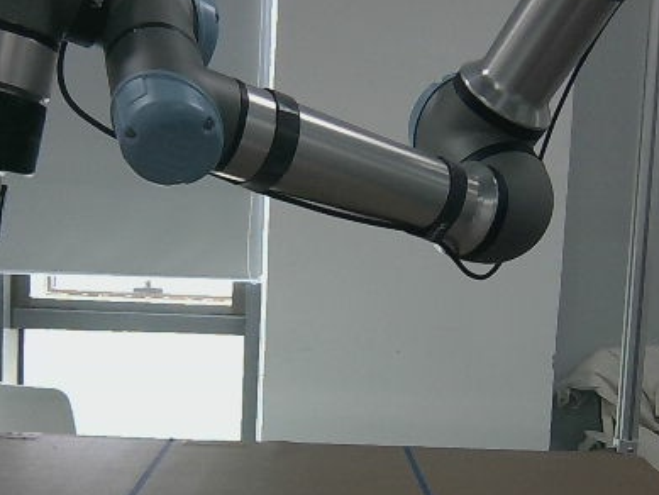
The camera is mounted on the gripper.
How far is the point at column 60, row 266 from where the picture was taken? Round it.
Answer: Roughly 2.53 m.
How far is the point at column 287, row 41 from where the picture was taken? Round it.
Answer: Roughly 2.48 m.
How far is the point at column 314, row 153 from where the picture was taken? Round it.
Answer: Roughly 0.66 m.
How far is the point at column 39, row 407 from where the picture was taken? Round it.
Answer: Roughly 2.02 m.
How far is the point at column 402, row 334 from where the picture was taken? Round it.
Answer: Roughly 2.48 m.
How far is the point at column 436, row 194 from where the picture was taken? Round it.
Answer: Roughly 0.74 m.
